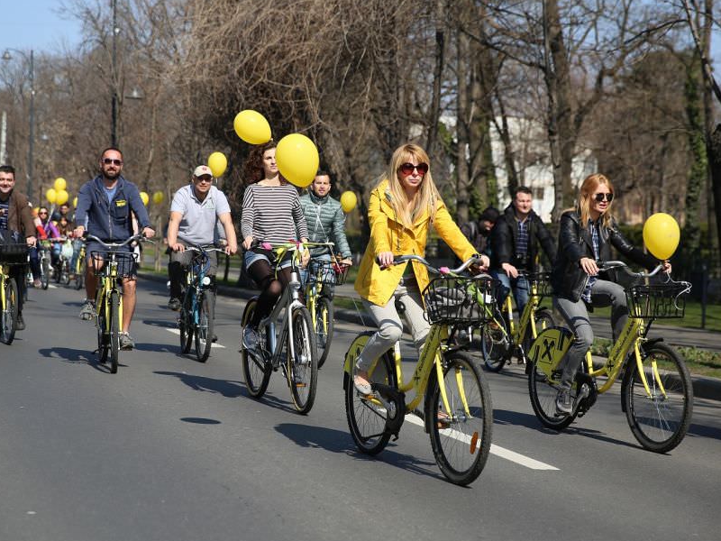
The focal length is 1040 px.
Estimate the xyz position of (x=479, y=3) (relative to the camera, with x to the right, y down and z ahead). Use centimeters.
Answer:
(204, -460, 1797)

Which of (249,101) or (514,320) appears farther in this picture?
(249,101)

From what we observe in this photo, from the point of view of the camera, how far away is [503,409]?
8.17m

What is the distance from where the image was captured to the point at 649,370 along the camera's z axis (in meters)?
6.57

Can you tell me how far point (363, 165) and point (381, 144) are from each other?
2263 millimetres

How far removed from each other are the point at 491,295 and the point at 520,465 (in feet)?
4.33

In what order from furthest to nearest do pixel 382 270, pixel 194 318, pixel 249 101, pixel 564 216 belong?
pixel 249 101 > pixel 194 318 > pixel 564 216 > pixel 382 270

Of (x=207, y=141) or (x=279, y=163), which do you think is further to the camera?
(x=207, y=141)

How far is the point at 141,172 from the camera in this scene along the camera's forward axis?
3475cm

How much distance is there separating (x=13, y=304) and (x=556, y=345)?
246 inches

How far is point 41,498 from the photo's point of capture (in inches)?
193

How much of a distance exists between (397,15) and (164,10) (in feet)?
22.3

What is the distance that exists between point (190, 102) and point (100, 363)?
12776mm

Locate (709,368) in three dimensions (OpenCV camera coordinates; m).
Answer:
(3.56, 1.00, 10.71)

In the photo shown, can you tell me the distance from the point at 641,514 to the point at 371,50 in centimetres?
1447

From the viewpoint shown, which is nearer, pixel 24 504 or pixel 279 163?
pixel 24 504

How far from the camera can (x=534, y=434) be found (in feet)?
23.6

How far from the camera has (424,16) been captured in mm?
17767

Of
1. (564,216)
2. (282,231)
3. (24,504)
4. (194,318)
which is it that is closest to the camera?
(24,504)

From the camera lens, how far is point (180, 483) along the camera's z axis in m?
5.30

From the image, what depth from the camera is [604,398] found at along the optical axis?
29.8 feet

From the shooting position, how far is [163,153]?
33.4 meters

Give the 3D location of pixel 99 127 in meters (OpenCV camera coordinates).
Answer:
(-8.99, -4.92, 35.71)
